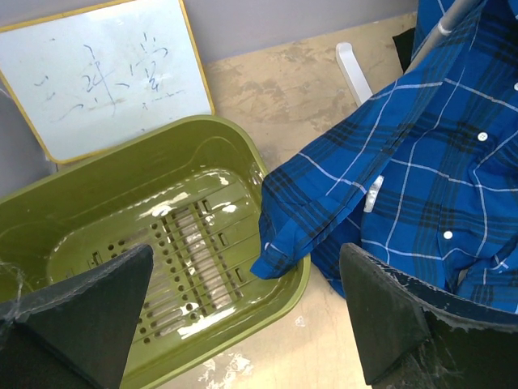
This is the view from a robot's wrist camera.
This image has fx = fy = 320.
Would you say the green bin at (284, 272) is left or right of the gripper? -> Right.
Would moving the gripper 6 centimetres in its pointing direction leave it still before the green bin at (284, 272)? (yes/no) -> Yes.
